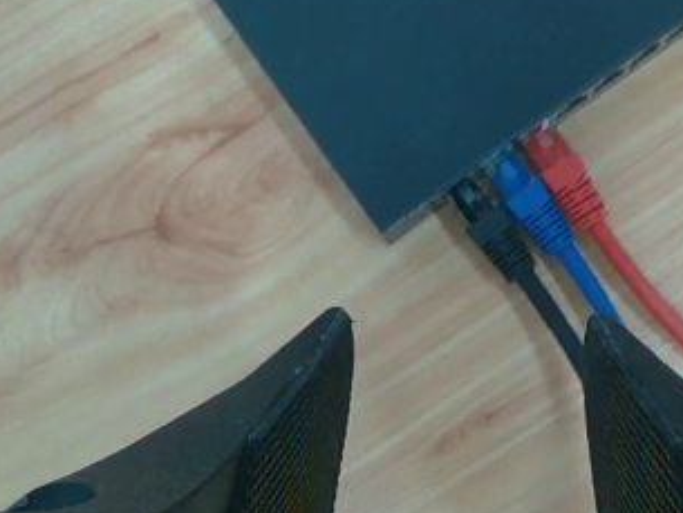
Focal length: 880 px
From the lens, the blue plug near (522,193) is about 260 mm away.
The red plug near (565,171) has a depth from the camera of 258 mm.
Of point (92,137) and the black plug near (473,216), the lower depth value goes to the black plug near (473,216).
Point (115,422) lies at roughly 286 mm from the camera.
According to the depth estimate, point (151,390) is 286 mm from the camera.
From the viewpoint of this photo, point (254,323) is 284 mm away.
